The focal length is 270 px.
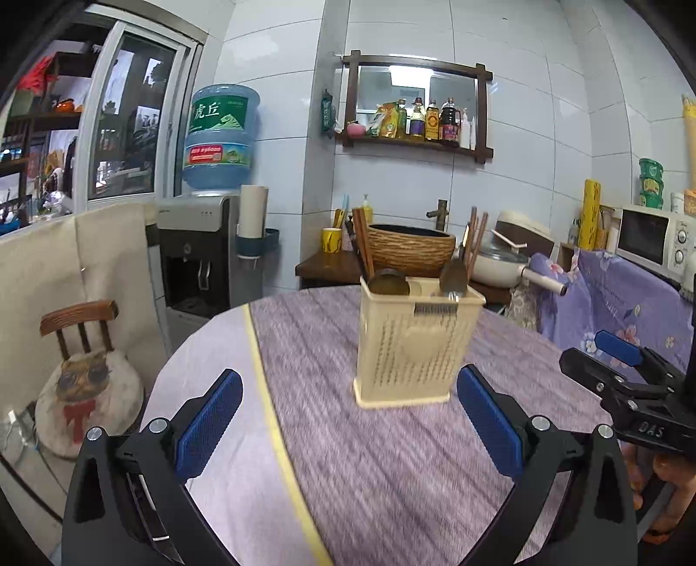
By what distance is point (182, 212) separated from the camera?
0.710 meters

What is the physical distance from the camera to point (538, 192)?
1057mm

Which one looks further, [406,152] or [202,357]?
[406,152]

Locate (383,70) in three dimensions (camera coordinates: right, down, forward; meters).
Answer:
(0.176, -1.137, 1.012)

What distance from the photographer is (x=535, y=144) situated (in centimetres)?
97.4

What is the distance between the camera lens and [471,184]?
113.3 centimetres

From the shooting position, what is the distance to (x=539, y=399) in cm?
31.8

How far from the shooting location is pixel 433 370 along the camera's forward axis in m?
0.309

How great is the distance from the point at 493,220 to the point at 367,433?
1248mm

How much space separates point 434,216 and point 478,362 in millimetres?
834

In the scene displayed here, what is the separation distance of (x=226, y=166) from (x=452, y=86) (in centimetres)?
113.8

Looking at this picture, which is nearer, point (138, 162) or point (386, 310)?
point (386, 310)

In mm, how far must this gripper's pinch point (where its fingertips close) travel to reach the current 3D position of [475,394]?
64

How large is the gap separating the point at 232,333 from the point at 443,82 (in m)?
1.426

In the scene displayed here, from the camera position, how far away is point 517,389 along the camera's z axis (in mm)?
348

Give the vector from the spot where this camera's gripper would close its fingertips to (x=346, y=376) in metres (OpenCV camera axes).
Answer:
(-0.003, 0.088, 0.246)

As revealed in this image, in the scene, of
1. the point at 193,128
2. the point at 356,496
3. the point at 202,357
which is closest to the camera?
the point at 356,496

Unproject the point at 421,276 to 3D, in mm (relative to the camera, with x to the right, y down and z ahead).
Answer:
(262, -56, 940)

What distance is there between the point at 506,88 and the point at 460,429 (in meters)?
1.547

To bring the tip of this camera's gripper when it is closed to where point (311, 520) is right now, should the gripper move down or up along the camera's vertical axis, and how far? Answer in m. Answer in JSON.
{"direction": "down", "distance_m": 0.163}

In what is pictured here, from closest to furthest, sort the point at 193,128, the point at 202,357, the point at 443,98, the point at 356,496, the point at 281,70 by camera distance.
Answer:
the point at 356,496 < the point at 202,357 < the point at 193,128 < the point at 281,70 < the point at 443,98

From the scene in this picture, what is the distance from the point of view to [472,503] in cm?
17.8

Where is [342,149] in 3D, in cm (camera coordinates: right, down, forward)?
(-2.9, -71.3, 120.1)

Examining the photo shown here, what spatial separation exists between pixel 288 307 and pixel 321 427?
34.5 cm

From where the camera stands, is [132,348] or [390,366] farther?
[132,348]

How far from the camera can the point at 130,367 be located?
0.453 metres

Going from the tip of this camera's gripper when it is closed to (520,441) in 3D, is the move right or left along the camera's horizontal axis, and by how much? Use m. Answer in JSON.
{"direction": "right", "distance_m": 0.051}
